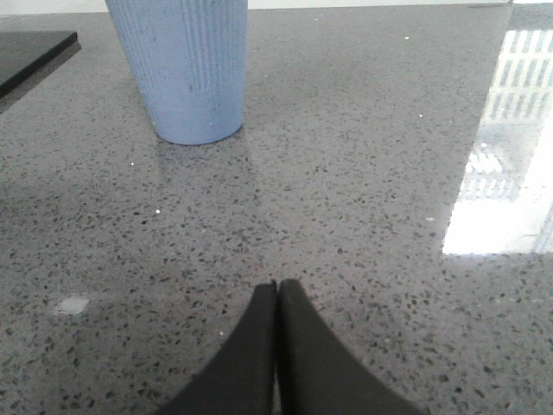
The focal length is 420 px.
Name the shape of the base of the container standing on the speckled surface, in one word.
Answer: Round
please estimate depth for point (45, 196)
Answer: The estimated depth of point (45, 196) from the camera is 0.217 meters.
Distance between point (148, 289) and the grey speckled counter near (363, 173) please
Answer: In the real scene, point (148, 289) and the grey speckled counter near (363, 173) are separated by 0.124 meters, point to point.
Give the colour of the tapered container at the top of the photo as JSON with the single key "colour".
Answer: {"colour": "blue"}
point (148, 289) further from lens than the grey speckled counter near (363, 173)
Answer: nope
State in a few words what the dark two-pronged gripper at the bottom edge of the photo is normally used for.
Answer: Grasping and holding objects
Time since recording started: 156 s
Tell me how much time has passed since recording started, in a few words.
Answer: 156 seconds
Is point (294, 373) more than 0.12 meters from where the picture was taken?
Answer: nope
